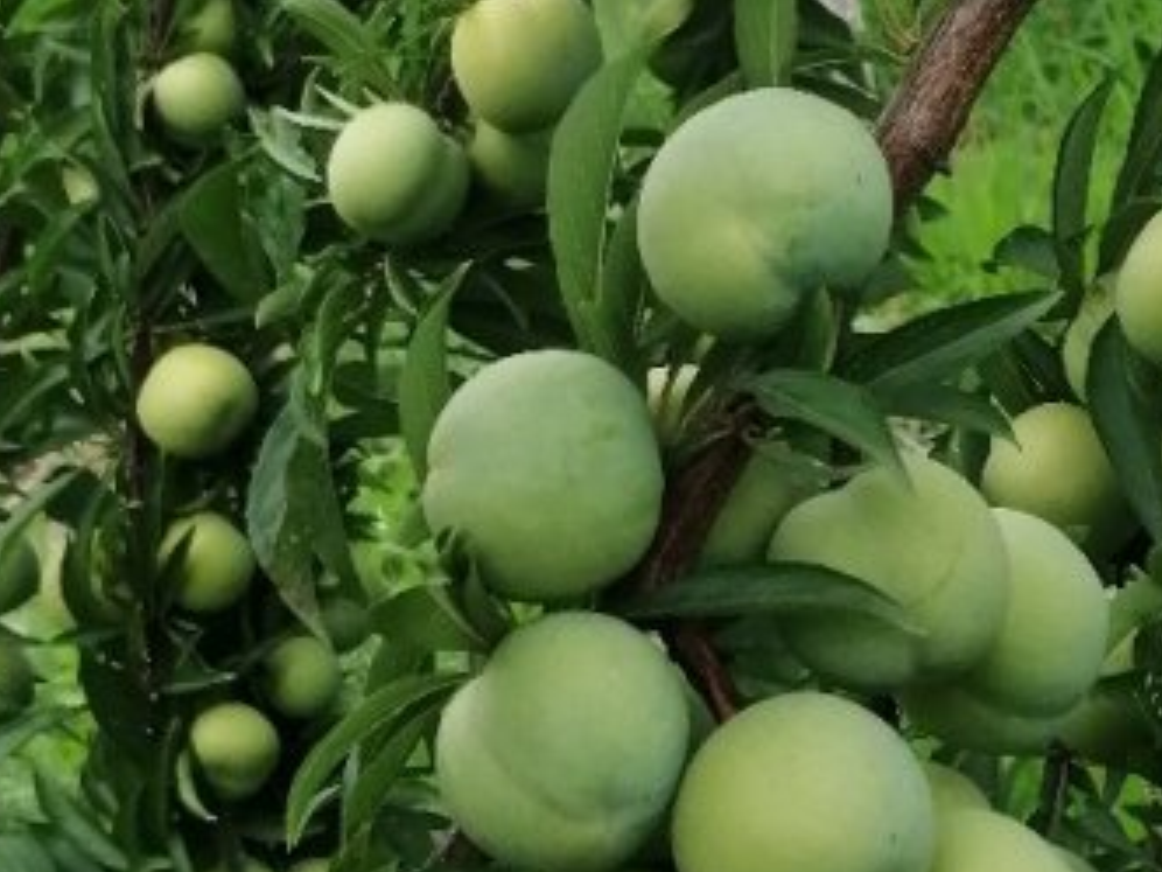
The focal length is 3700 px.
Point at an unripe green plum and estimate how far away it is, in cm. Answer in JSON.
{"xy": [565, 744], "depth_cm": 50.2}
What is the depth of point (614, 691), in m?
0.504
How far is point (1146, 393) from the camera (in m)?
0.664
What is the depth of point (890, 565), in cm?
52.8
